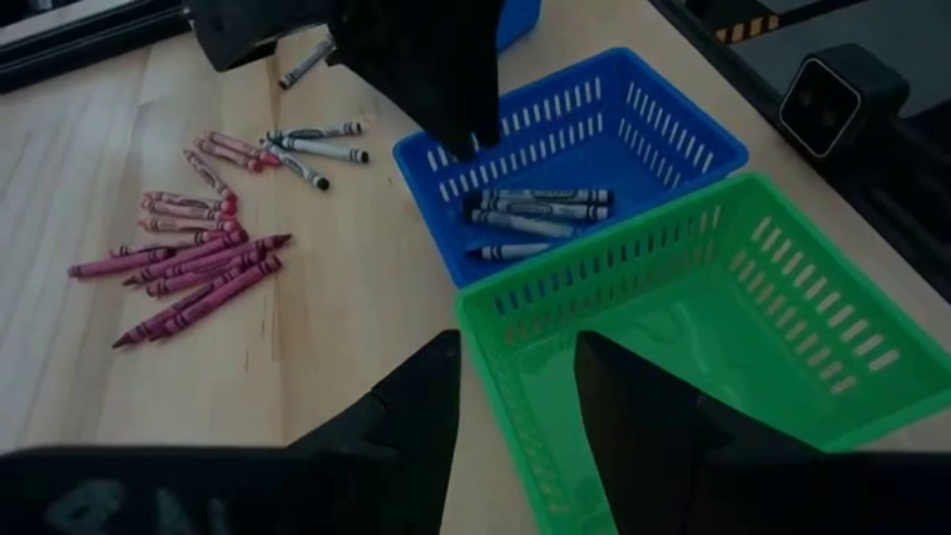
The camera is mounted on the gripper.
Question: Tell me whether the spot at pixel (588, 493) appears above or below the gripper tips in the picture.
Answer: below

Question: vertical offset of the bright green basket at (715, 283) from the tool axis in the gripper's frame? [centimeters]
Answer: 3.6 down

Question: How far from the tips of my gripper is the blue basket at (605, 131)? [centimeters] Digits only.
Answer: 24.5

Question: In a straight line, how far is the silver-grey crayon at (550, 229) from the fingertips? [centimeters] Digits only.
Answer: 17.7

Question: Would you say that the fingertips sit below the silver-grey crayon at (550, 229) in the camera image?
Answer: yes

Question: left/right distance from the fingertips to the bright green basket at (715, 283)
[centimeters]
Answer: 11.3 to the right

